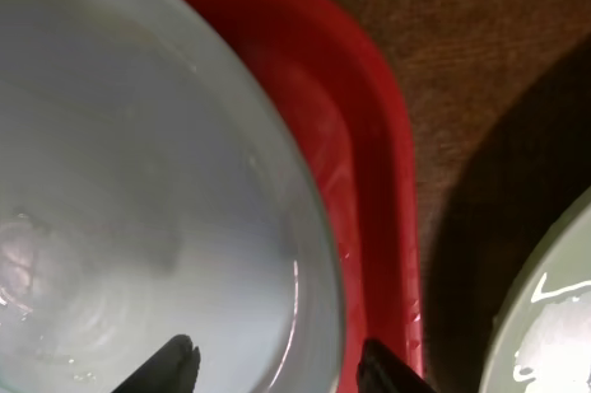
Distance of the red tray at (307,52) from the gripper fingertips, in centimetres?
7.5
